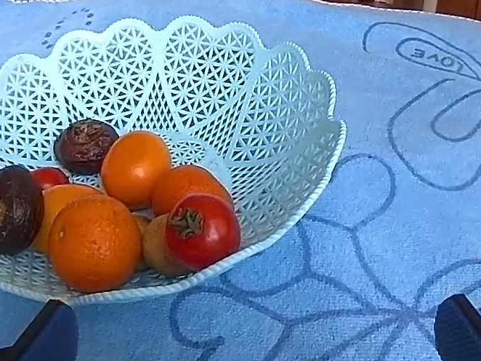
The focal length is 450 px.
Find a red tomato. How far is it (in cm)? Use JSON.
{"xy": [203, 231], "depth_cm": 14.9}
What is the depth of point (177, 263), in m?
0.160
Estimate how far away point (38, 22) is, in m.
0.457
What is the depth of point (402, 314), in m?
0.184
